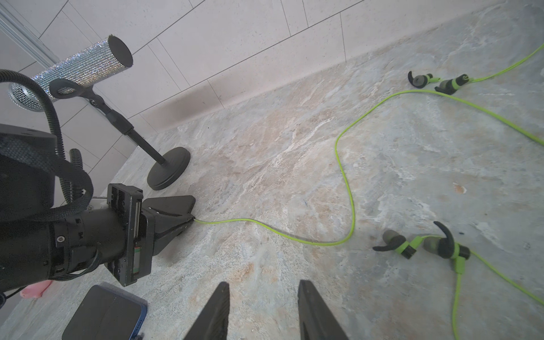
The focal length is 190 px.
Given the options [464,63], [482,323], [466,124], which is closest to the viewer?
[482,323]

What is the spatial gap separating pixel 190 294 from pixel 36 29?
0.741 meters

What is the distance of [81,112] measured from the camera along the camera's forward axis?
0.602 m

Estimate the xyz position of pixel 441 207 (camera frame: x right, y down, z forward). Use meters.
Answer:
(0.163, 0.023, 0.174)

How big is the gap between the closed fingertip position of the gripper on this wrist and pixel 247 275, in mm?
136

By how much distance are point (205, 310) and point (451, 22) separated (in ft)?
1.673

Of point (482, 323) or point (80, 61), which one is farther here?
point (80, 61)

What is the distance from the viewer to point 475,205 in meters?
0.164

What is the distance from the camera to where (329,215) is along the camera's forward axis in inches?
8.55

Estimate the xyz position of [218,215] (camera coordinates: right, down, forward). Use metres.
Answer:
(-0.071, 0.051, 0.297)

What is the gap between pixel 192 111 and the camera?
0.576 metres

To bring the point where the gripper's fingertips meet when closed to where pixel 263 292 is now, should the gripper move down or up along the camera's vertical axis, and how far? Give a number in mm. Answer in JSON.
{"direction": "down", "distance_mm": 59}

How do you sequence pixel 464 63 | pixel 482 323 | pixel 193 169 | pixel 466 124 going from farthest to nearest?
1. pixel 193 169
2. pixel 464 63
3. pixel 466 124
4. pixel 482 323

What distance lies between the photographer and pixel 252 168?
326 mm

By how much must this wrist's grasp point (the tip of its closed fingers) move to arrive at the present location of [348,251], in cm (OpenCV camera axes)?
(8.3, 1.4, 9.2)

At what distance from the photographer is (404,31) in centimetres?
34.7

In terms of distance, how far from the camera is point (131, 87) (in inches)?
22.14

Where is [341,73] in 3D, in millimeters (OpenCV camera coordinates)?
(155, -197, 375)

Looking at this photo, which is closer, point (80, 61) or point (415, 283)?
point (415, 283)

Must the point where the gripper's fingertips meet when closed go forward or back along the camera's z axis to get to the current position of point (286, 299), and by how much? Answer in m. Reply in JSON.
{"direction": "forward", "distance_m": 0.091}

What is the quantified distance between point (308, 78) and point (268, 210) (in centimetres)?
31.0

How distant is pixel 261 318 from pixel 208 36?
49.8 cm

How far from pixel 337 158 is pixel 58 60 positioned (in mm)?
796

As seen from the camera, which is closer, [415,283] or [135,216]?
[415,283]

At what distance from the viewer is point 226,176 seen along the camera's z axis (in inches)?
13.63

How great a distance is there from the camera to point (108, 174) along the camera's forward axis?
2.132 ft

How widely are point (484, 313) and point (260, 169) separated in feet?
0.862
